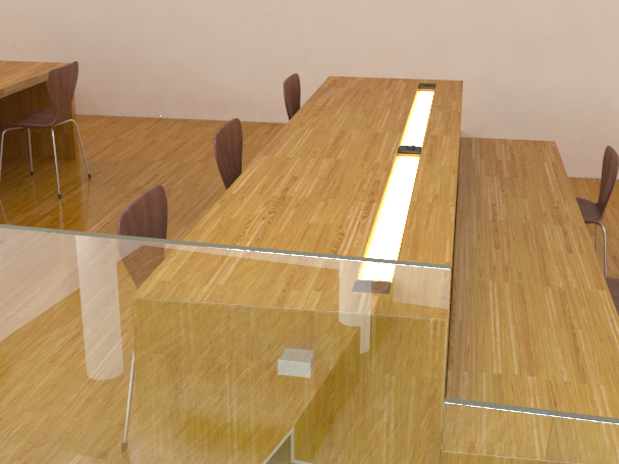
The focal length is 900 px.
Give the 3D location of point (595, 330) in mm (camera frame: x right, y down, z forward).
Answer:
(862, 298, 2724)

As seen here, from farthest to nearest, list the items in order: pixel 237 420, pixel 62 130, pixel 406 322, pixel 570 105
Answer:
pixel 570 105
pixel 62 130
pixel 237 420
pixel 406 322

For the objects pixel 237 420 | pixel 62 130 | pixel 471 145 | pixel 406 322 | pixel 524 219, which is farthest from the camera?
pixel 62 130

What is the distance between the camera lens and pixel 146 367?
2.18 meters

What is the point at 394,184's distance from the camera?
10.4ft

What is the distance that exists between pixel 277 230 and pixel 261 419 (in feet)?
2.17

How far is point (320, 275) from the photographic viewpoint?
1.99 m

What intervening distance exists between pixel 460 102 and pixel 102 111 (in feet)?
11.3

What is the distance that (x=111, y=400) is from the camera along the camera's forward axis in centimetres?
224

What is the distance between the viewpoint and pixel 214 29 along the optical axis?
6.61 meters

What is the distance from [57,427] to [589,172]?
5.04m

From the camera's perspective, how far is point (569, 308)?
9.45ft

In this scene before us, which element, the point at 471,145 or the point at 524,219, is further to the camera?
the point at 471,145

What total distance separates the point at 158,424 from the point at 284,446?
0.32 m

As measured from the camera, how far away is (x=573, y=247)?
3407mm

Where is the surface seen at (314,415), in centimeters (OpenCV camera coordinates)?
(1, 43, 211)

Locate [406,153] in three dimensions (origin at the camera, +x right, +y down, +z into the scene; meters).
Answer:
(0.38, -0.31, 3.55)

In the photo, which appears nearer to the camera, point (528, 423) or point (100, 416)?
point (528, 423)

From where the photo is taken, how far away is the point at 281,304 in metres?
2.04

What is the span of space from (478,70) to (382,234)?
13.1 ft

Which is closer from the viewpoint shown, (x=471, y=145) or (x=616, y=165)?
(x=616, y=165)

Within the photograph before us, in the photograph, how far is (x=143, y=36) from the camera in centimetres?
672

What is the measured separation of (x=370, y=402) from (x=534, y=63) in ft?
15.6
